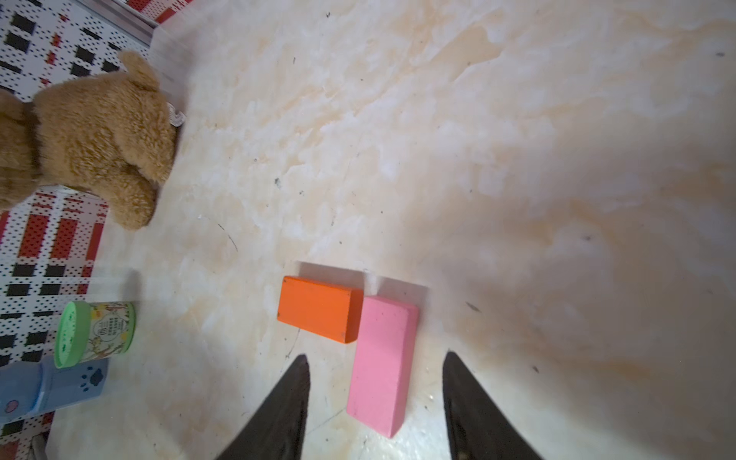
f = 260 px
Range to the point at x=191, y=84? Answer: about 14.1 inches
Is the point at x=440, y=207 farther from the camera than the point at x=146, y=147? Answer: no
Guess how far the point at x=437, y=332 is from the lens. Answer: about 5.4 inches
